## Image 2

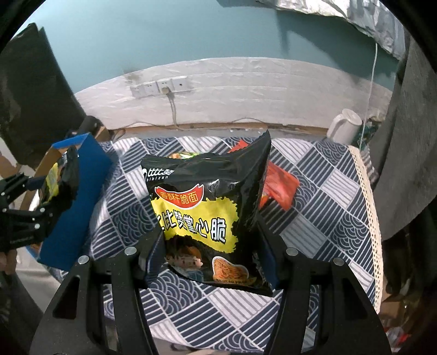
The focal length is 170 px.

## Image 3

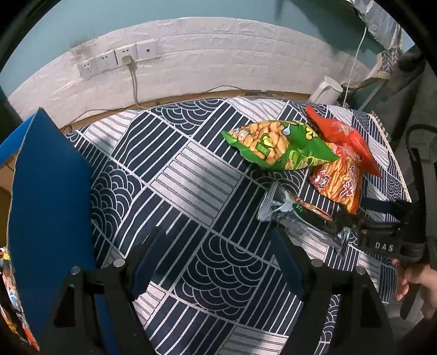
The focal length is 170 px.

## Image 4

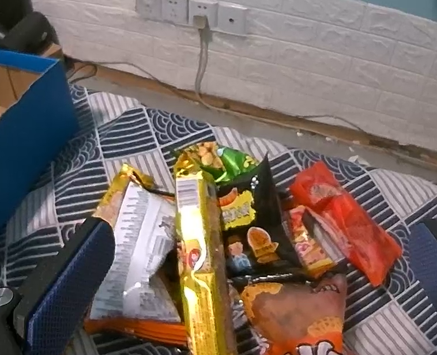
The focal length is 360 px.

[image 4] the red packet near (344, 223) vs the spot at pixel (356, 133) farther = spot at pixel (356, 133)
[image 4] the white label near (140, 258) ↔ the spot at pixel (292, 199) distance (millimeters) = 166
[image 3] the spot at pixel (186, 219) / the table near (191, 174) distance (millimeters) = 47
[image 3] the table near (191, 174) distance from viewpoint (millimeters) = 174
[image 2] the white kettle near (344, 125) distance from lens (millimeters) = 583
